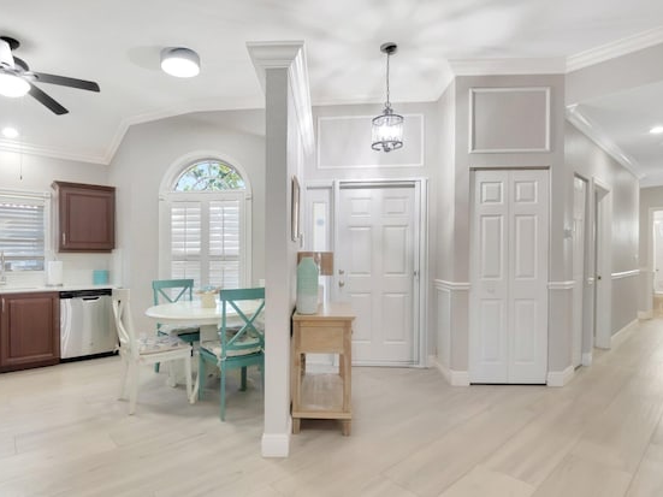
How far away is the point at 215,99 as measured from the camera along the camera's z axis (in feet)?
12.5

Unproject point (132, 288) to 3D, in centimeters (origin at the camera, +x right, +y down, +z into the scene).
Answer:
(-229, 46, 395)

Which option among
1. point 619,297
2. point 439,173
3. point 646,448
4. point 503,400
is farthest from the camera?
point 619,297

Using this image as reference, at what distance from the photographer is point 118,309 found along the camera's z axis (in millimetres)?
2773

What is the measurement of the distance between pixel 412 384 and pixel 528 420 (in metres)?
0.97

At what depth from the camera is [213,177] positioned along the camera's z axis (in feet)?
13.4

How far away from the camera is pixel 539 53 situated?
3161 mm

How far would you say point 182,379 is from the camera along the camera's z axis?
3251 mm

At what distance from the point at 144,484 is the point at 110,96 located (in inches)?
143

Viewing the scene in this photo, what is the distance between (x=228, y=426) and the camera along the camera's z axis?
8.20 ft

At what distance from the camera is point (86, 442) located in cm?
224

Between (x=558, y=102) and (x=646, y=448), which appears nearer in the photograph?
(x=646, y=448)

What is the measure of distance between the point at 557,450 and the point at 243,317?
221 cm

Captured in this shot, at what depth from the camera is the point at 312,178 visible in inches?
152

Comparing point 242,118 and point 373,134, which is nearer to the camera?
point 373,134

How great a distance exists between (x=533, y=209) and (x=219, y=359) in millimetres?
3065

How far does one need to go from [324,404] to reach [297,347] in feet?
1.58

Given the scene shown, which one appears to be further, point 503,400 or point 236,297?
point 503,400

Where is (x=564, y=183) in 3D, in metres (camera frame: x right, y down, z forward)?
(2.19, -0.61, 3.47)

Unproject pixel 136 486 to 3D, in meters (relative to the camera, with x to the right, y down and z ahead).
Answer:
(-1.04, 1.27, 1.83)

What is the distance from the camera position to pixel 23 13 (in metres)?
2.35

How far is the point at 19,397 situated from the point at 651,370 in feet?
20.1

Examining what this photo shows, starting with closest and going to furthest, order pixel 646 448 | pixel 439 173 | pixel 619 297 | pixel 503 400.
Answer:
pixel 646 448
pixel 503 400
pixel 439 173
pixel 619 297
